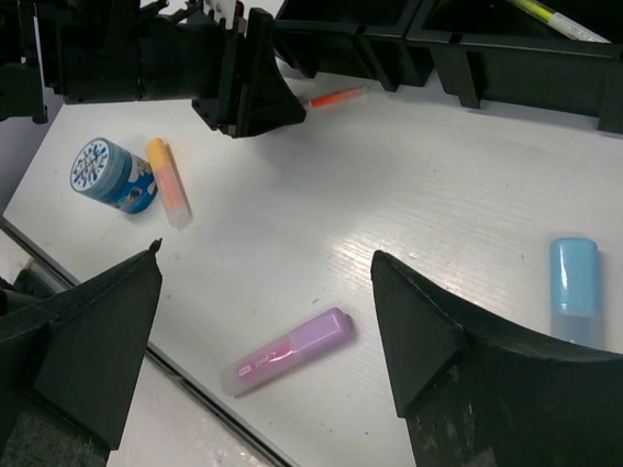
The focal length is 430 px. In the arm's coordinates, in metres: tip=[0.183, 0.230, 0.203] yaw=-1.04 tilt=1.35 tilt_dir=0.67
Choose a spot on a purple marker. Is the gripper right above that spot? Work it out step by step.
Purple marker: pixel (329, 330)
Spot straight below the gripper: (421, 333)
Error right in the picture ≈ -0.060 m
Error up in the picture ≈ 0.005 m
Picture right, in the arm's axes = (cos(yaw), sin(yaw)) = (cos(-1.04), sin(-1.04)) = (0.506, -0.862)
Picture up, in the arm's axes = (-sin(yaw), cos(yaw)) = (0.862, 0.506)
Move = error right · picture right + error up · picture up = -0.060 · (0.506, -0.862) + 0.005 · (0.862, 0.506) = (-0.026, 0.054) m
New position = tip + move = (0.183, 0.230) + (-0.026, 0.054) = (0.157, 0.284) m
Distance to move = √((-0.026)² + 0.054²) = 0.060 m
Lined up (within 0.02 m)? 0.060 ≥ 0.02, so no
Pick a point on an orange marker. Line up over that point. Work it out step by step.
Orange marker: pixel (169, 187)
Spot straight below the gripper: (421, 333)
Error right in the picture ≈ -0.237 m
Error up in the picture ≈ 0.167 m
Picture right, in the arm's axes = (cos(yaw), sin(yaw)) = (cos(-1.04), sin(-1.04)) = (0.506, -0.862)
Picture up, in the arm's axes = (-sin(yaw), cos(yaw)) = (0.862, 0.506)
Move = error right · picture right + error up · picture up = -0.237 · (0.506, -0.862) + 0.167 · (0.862, 0.506) = (0.024, 0.289) m
New position = tip + move = (0.183, 0.230) + (0.024, 0.289) = (0.207, 0.519) m
Distance to move = √(0.024² + 0.289²) = 0.290 m
Lined up to begin with (within 0.02 m)? 0.290 ≥ 0.02, so no
